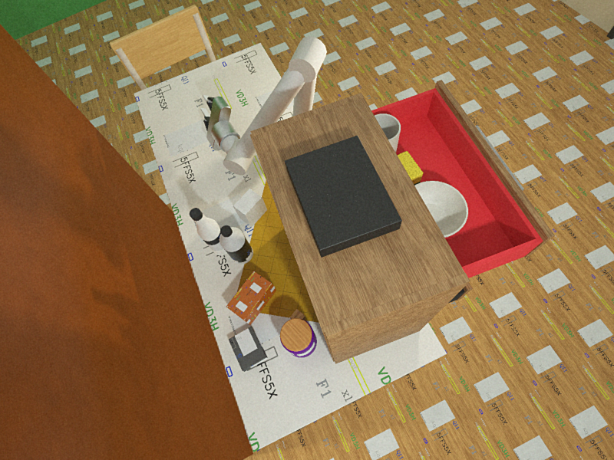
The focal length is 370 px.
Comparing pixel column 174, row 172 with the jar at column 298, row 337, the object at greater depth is pixel column 174, row 172.
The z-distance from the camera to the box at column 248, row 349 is 39.7 inches.
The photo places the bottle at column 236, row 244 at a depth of 40.5 inches.
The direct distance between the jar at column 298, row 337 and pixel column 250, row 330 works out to 7.1 inches.
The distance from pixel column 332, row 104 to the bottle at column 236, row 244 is 18.4 inches.
